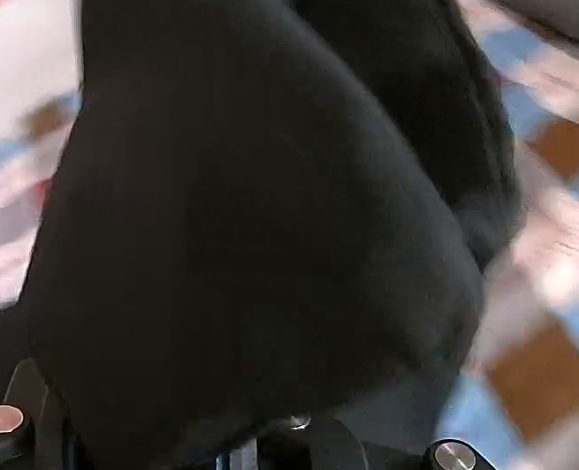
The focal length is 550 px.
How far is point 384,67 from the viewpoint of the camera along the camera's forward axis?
11.2cm

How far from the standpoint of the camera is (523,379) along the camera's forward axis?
0.33 meters

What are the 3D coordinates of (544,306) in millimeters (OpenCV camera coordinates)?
(183, 52, 354)

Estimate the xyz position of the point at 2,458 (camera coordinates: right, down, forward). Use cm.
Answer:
(-3.8, 3.3, 6.5)

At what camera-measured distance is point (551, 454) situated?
0.29m

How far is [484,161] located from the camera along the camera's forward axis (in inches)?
4.04

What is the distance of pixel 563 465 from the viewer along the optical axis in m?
0.28

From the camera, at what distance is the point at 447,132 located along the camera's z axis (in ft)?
0.35

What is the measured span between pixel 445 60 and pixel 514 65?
0.48 m

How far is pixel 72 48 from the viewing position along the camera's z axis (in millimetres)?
664

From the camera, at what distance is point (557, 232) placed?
38.3cm

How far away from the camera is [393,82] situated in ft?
0.36

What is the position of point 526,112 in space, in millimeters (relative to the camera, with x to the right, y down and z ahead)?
(232, -106, 477)
